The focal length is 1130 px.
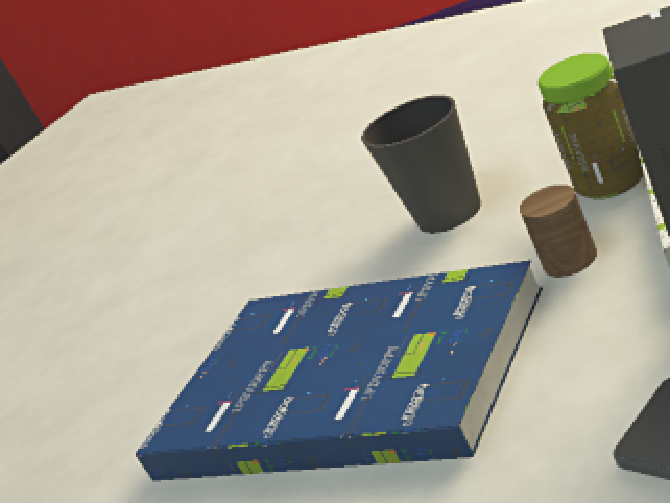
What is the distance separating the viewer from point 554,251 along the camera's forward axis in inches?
31.02

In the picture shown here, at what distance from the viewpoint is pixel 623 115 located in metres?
0.834

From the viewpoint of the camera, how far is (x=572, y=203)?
2.549ft

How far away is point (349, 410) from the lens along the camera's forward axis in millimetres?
732

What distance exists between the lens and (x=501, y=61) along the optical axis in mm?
1204

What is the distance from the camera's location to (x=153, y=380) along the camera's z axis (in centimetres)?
93.1

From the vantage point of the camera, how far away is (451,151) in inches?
35.39

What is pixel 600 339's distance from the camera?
2.355 feet
